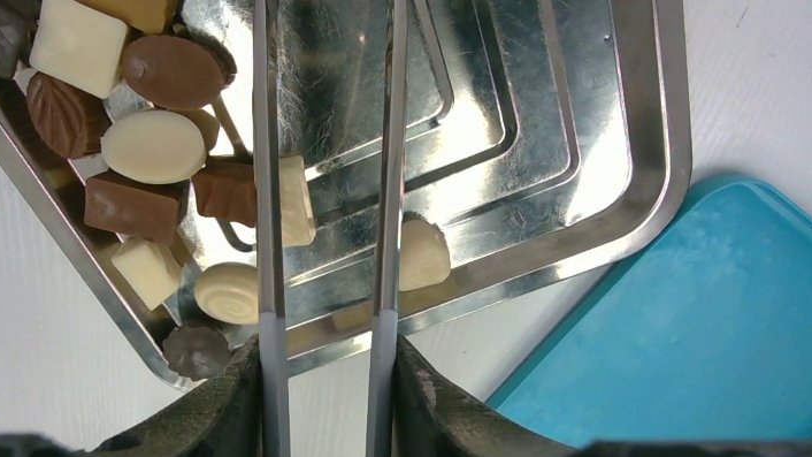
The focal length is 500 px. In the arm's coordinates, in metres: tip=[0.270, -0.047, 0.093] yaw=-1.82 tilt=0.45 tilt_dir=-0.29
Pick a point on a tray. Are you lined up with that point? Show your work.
Tray: pixel (549, 138)
Spot straight below the gripper: (326, 241)
Gap right in the picture: about 0.094 m
Gap up in the picture: about 0.045 m
Picture right, in the arm's axes = (cos(yaw), sin(yaw)) = (cos(-1.82), sin(-1.82)) = (-0.247, -0.969)
Picture up, in the arm's axes = (-sin(yaw), cos(yaw)) = (0.969, -0.247)
Move = gap right * picture right + gap up * picture up = 0.094 * (-0.247, -0.969) + 0.045 * (0.969, -0.247) = (0.020, -0.102) m
New position = tip + move = (0.270, -0.047) + (0.020, -0.102) = (0.290, -0.149) m
Distance to move = sqrt(0.020^2 + (-0.102)^2) = 0.104 m
Lined up (within 0.02 m)? 0.104 >= 0.02, so no
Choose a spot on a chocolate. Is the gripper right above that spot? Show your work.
Chocolate: pixel (132, 207)
Spot straight below the gripper: (326, 241)
Gap right in the picture: about -0.076 m
Gap up in the picture: about 0.023 m
Picture right, in the arm's axes = (cos(yaw), sin(yaw)) = (cos(-1.82), sin(-1.82)) = (-0.247, -0.969)
Picture up, in the arm's axes = (-sin(yaw), cos(yaw)) = (0.969, -0.247)
Move = gap right * picture right + gap up * picture up = -0.076 * (-0.247, -0.969) + 0.023 * (0.969, -0.247) = (0.041, 0.068) m
New position = tip + move = (0.270, -0.047) + (0.041, 0.068) = (0.311, 0.021) m
Distance to move = sqrt(0.041^2 + 0.068^2) = 0.079 m
Lined up (within 0.02 m)? 0.079 >= 0.02, so no
